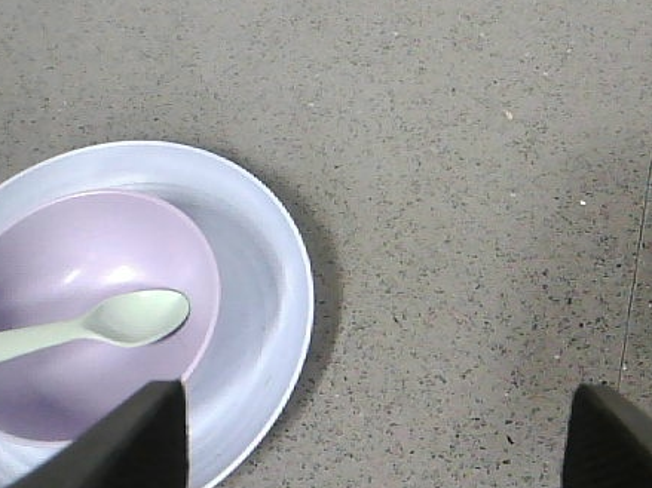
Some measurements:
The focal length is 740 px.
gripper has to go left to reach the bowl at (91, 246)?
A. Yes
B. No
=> A
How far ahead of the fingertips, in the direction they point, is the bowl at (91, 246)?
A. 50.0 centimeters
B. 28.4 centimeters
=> B
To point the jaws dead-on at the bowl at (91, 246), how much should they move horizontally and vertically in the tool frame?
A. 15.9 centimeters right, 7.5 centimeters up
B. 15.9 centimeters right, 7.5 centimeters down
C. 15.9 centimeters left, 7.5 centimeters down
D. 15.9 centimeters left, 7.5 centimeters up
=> C
